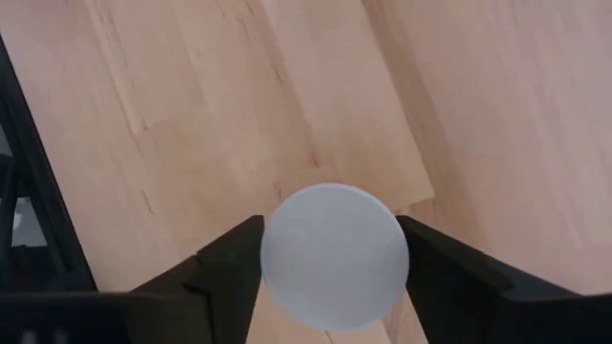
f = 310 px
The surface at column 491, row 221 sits 14.6 centimeters from the camera.
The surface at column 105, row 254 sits 17.5 centimeters from the camera.
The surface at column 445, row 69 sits 14.6 centimeters from the camera.
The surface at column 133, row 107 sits 16.9 centimeters from the camera.
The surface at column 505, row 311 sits 5.7 centimeters from the camera.
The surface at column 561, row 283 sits 14.3 centimeters from the camera.
